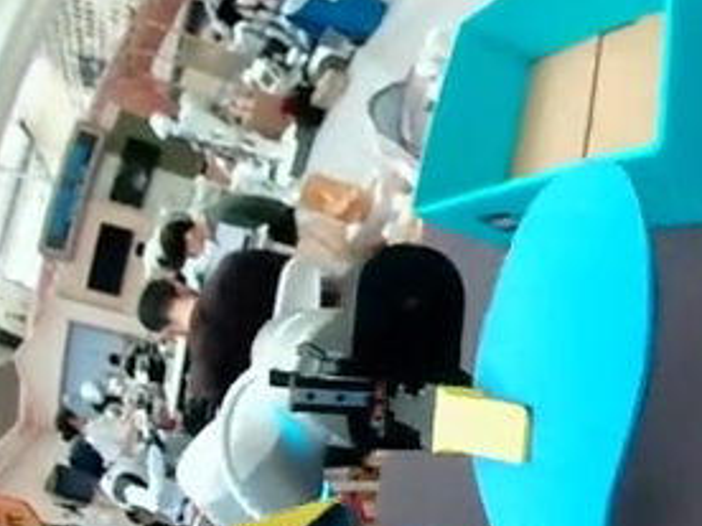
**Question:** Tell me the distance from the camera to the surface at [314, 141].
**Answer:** 487 centimetres

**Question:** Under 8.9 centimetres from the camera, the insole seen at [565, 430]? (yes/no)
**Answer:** No

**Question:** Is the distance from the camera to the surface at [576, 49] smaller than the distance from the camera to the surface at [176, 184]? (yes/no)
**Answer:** Yes

